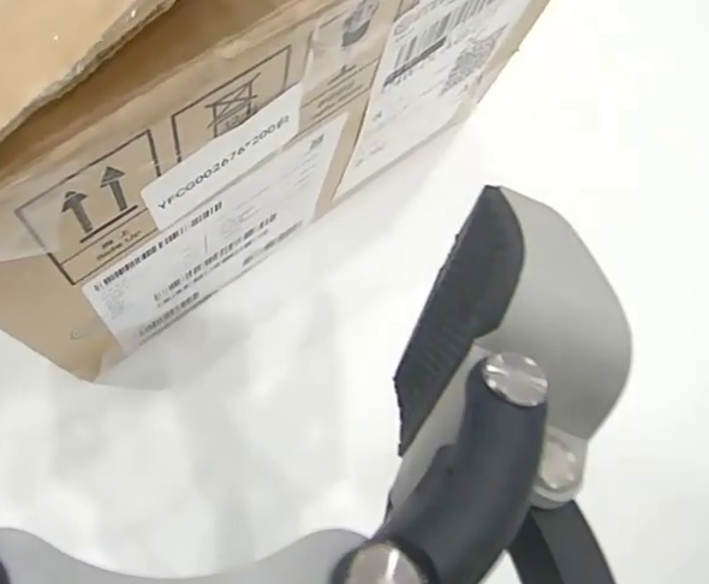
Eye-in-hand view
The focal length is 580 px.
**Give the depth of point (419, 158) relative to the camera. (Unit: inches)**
11.8

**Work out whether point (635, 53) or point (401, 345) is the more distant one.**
point (635, 53)

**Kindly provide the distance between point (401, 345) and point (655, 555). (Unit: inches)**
4.6

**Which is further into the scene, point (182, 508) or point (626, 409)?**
point (626, 409)

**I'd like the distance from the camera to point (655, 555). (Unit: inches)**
10.7

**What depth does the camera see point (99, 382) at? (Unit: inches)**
9.7

